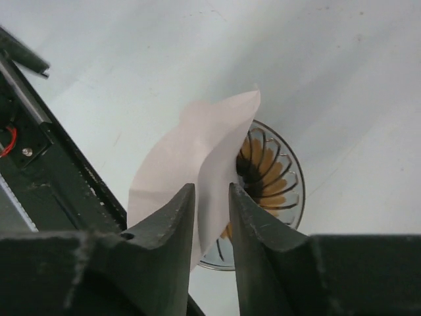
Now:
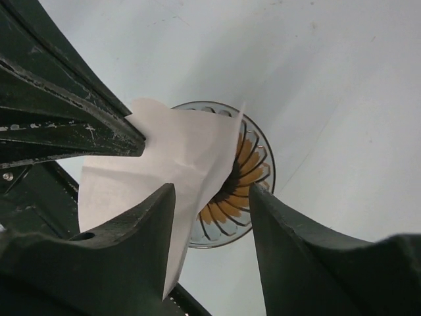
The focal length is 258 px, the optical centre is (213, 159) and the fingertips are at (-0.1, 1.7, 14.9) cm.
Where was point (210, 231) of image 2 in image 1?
[223, 252]
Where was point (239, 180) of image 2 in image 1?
[262, 192]
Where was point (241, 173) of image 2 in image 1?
[263, 184]
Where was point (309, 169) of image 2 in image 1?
[332, 188]
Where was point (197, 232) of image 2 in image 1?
[210, 250]
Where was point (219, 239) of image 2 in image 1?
[232, 263]
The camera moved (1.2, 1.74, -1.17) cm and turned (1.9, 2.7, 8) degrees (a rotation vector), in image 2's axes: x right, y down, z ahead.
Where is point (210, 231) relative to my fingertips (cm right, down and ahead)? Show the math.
Match in image 1: (223, 252)
Lens distortion: small
With the camera's turn undone = (223, 252) rotated by (-1.9, -2.7, -8) degrees = (225, 260)
Disparity in y = 260 - 231 = 29 px
Pixels from centre = 260 - 159 = 101 px
Depth = (focal length × move down - pixels from centre × move ahead) / disparity = (258 × 1.74 - 101 × (-1.17)) / 29 = (448.92 - (-118.17)) / 29 = 567.09 / 29 = 19.6 cm
Right of the camera = (x - centre x) × depth / focal length = (210 - 213) × 19.6 / 258 = -0.2 cm
Down from the camera = (y - centre y) × depth / focal length = (231 - 159) × 19.6 / 258 = 5.5 cm
From the fingertips = (right, down, depth) - fingertips = (-0.2, 5.5, 19.6) - (-0.1, 1.7, 14.9) = (-0.1, 3.8, 4.7) cm
Is that point where the fingertips would close? no
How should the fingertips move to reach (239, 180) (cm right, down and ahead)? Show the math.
Match in image 1: (262, 192)
Lens distortion: small
With the camera's turn undone = (262, 192) rotated by (-1.9, -2.7, -8) degrees = (254, 194)
Disparity in x = 254 - 239 = 15 px
Pixels from centre = 254 - 213 = 41 px
Depth = (focal length × move right - pixels from centre × move ahead) / disparity = (258 × 1.2 - 41 × (-1.17)) / 15 = (309.6 - (-47.97)) / 15 = 357.57 / 15 = 23.8 cm
Right of the camera = (x - centre x) × depth / focal length = (239 - 213) × 23.8 / 258 = 2.4 cm
Down from the camera = (y - centre y) × depth / focal length = (180 - 159) × 23.8 / 258 = 1.9 cm
From the fingertips = (right, down, depth) - fingertips = (2.4, 1.9, 23.8) - (-0.1, 1.7, 14.9) = (2.5, 0.2, 8.9) cm
Is that point where the fingertips would close? no
